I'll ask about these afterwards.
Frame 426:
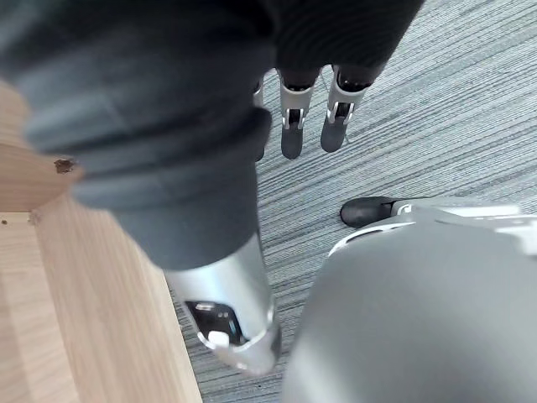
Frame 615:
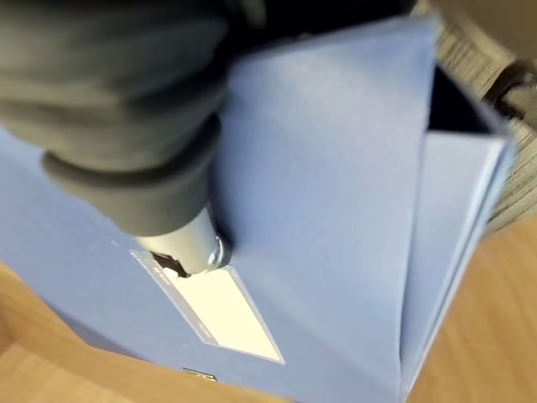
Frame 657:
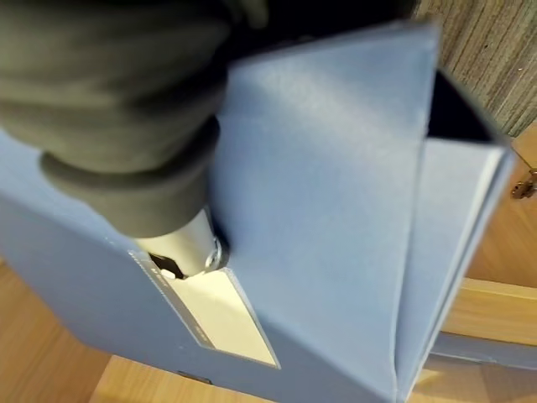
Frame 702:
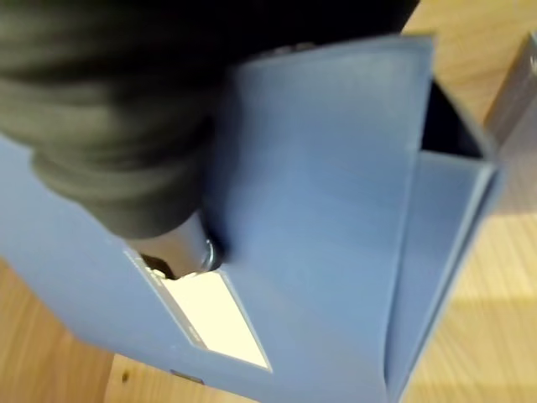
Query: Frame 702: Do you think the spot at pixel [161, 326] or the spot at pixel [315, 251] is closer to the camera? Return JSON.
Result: {"result": "spot at pixel [315, 251]"}
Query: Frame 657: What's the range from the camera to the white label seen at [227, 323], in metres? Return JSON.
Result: {"result_m": 0.129}
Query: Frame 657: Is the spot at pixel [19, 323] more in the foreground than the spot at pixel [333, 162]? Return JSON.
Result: {"result": false}
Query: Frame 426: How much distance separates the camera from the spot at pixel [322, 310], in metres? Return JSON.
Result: {"result_m": 0.114}
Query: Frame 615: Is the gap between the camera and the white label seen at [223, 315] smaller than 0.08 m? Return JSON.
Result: {"result": false}
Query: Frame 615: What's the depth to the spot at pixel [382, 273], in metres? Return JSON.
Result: {"result_m": 0.075}
